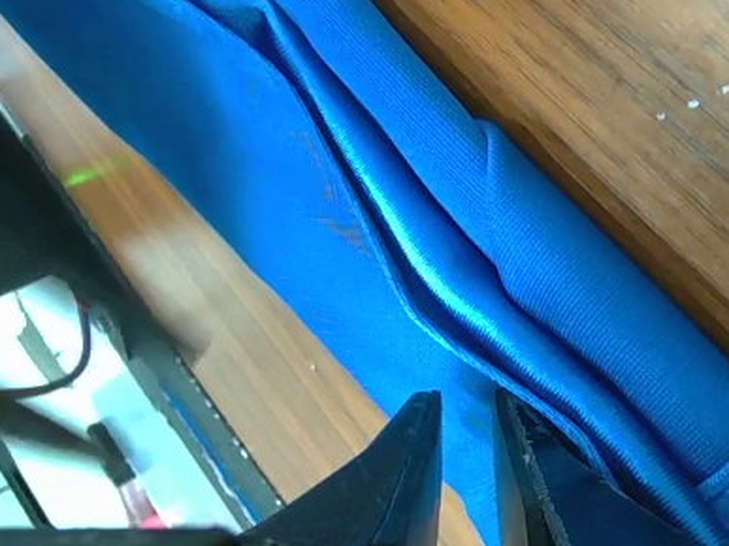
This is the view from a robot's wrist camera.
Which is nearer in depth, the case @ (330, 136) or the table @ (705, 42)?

the table

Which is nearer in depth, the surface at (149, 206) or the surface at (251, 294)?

the surface at (251, 294)

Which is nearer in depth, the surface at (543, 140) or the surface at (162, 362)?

the surface at (543, 140)

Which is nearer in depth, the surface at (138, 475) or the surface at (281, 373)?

the surface at (281, 373)

